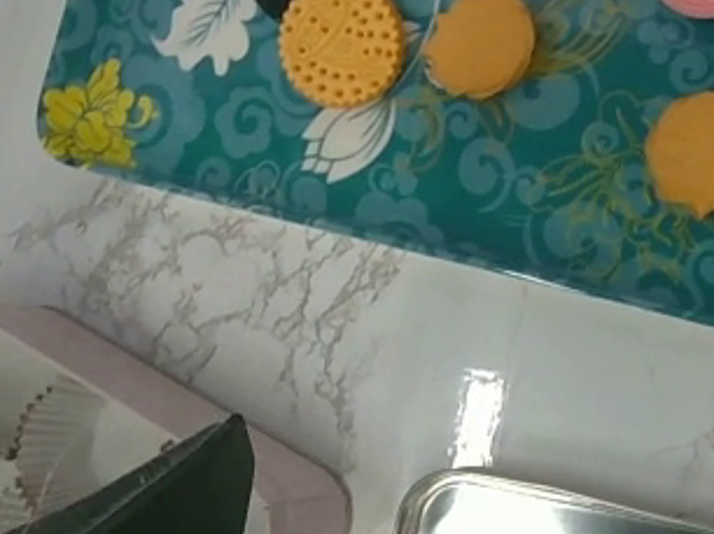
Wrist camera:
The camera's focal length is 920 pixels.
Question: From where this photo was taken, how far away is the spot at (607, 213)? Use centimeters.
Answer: 31.6

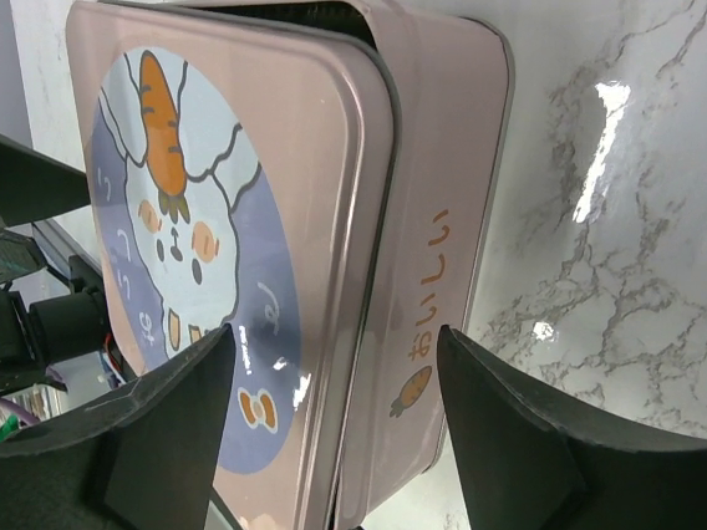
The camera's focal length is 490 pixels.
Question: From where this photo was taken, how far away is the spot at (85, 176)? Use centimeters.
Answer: 24.5

